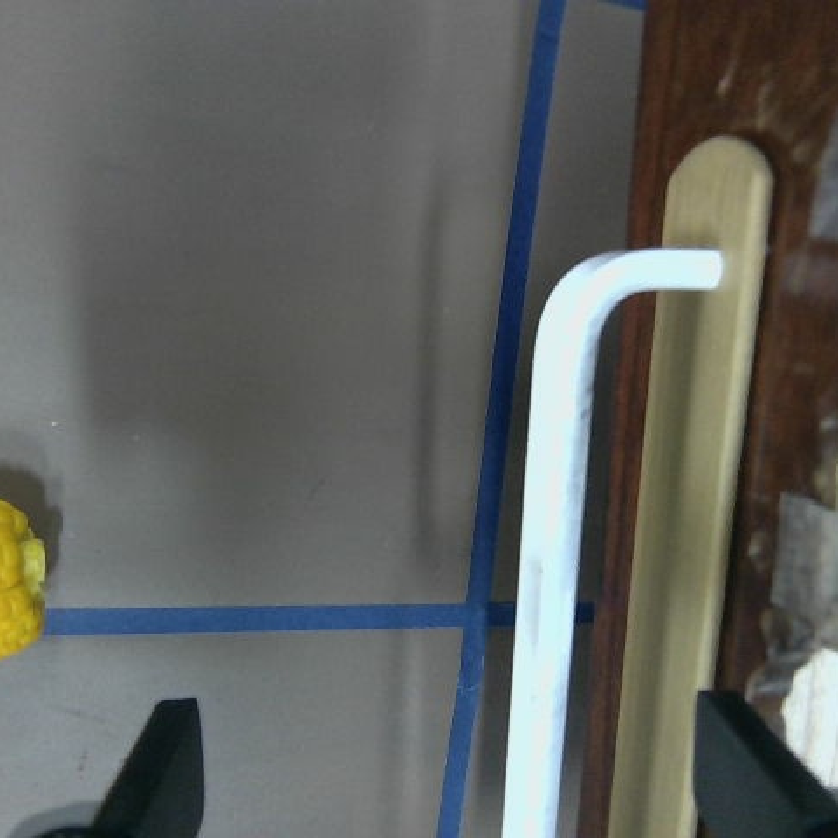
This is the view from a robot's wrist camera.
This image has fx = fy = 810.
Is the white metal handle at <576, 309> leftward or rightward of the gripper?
right
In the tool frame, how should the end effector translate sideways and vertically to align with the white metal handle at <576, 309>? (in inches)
1.0 inches to the right / 3.1 inches up
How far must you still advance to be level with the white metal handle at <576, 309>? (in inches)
0.2 inches
